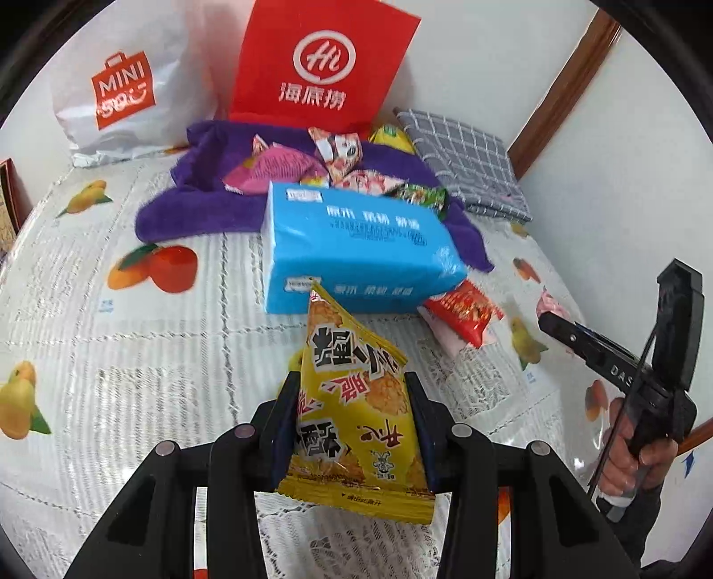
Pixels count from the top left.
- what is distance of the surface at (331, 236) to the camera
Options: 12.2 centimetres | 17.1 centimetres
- 17.1 centimetres
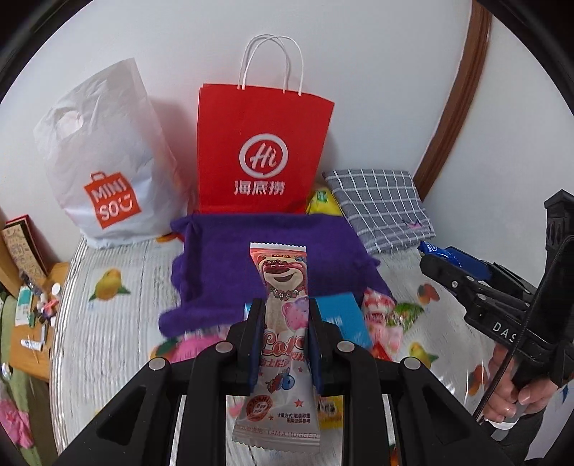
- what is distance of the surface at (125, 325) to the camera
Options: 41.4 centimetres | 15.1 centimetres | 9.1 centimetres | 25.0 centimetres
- 25.0 centimetres
